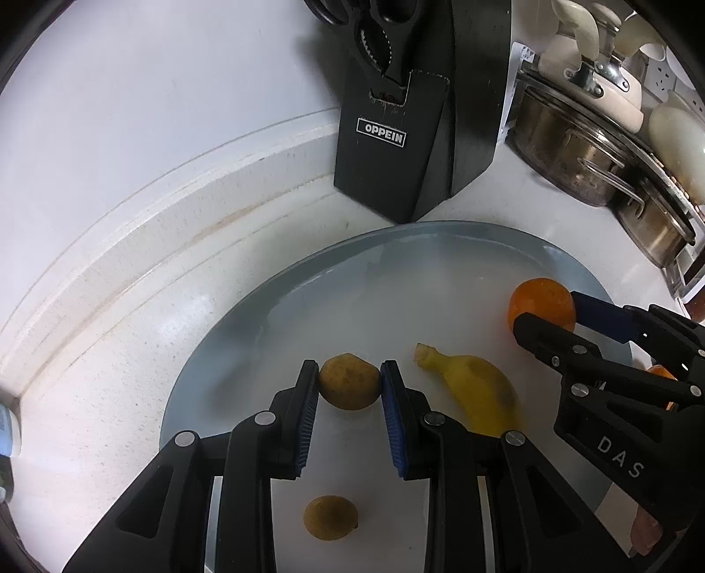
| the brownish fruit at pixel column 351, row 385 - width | 3 centimetres |
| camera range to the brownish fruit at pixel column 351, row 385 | 11 centimetres |
